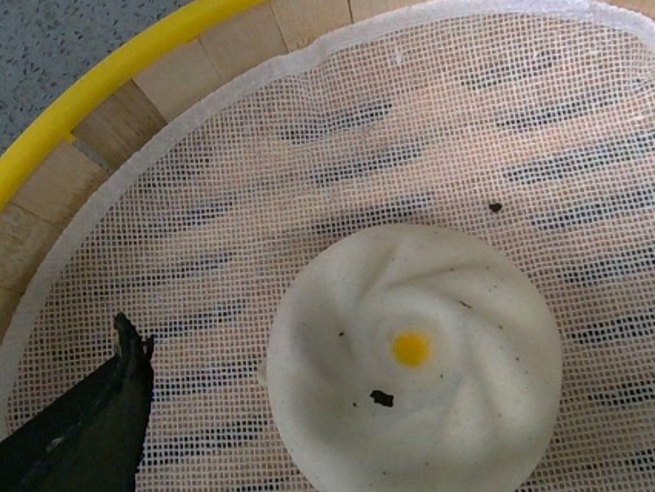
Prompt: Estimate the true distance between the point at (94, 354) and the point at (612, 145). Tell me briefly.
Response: Roughly 0.131 meters in a straight line.

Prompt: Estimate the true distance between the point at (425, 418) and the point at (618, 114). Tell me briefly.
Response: Roughly 0.091 meters in a straight line.

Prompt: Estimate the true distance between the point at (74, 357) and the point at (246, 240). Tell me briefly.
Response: Roughly 0.048 meters in a straight line.

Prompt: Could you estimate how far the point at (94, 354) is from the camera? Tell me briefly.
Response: Estimated at 0.143 meters.

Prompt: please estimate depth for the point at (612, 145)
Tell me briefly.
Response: 0.143 meters.

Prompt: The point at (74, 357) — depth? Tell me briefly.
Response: I'd say 0.142 meters.

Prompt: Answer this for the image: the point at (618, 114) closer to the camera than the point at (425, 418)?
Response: No

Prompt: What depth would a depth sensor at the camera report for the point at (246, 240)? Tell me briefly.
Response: It's 0.150 meters away.

